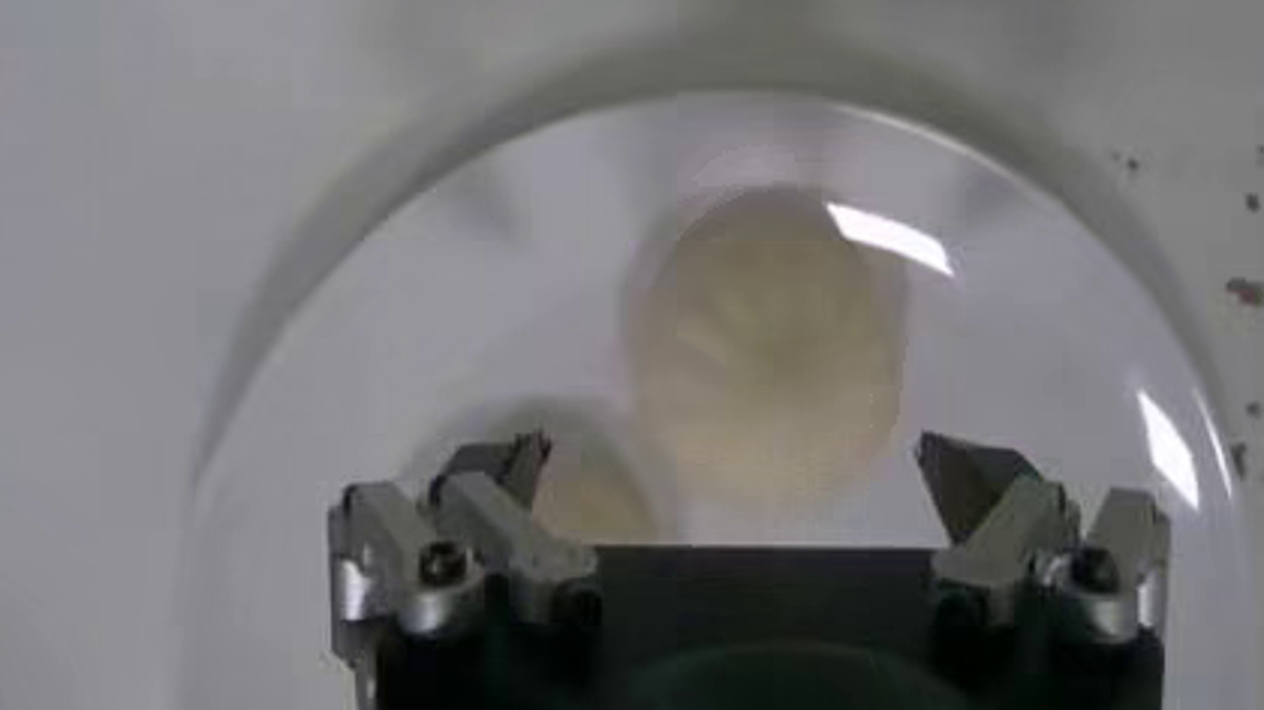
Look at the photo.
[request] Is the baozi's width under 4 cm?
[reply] No
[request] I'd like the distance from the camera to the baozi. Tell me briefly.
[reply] 29.7 cm or so.
